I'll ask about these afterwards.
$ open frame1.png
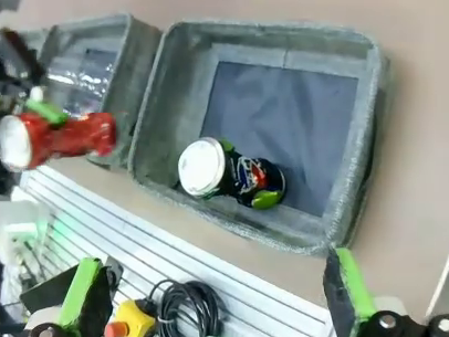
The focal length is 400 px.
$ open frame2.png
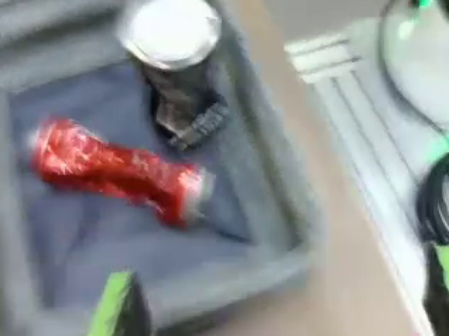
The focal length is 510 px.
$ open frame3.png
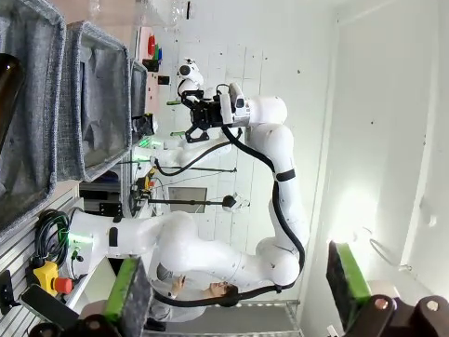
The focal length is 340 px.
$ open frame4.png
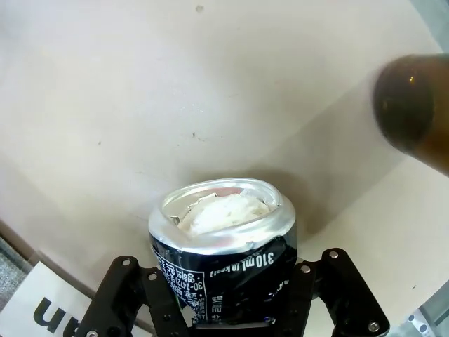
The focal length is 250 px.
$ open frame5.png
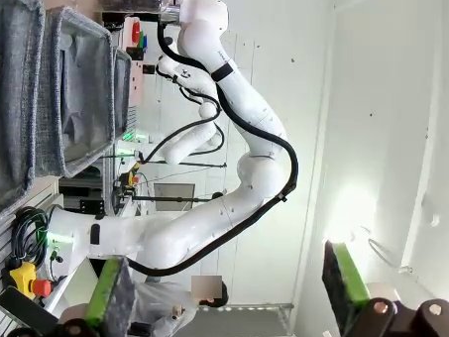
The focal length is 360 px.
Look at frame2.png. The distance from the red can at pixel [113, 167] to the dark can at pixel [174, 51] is ten centimetres.
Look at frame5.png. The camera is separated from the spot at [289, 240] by three hundred ninety-four centimetres.
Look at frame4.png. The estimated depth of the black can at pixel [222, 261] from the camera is nine centimetres.
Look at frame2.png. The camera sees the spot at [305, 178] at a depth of thirty-one centimetres.
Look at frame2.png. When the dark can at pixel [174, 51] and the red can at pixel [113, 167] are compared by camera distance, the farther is the red can.
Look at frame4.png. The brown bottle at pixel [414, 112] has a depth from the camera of nine centimetres.
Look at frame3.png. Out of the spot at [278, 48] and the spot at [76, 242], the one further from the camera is the spot at [278, 48].
